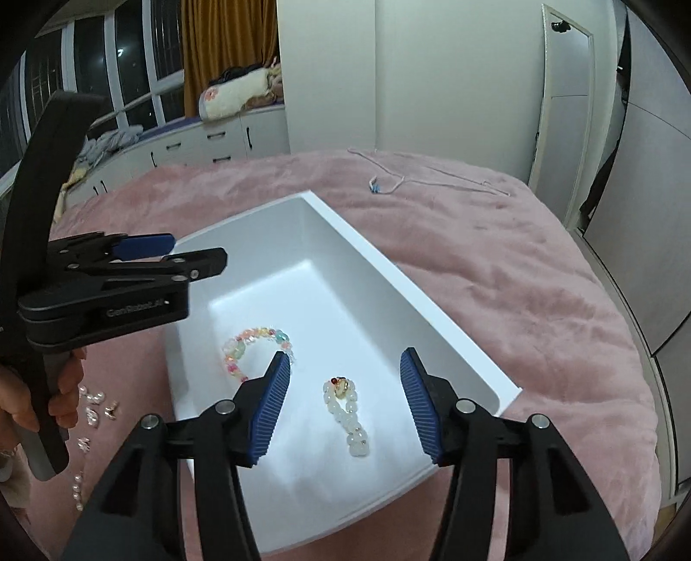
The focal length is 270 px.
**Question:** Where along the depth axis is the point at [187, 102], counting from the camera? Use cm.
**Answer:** Somewhere near 143.7 cm.

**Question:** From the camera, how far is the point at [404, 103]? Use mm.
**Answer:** Its depth is about 910 mm.

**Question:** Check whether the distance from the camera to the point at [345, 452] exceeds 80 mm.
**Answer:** yep

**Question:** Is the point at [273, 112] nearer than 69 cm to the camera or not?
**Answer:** nope

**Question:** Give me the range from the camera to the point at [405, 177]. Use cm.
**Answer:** Roughly 48.3 cm from the viewpoint.

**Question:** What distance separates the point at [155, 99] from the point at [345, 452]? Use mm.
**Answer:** Straight line: 2787 mm.

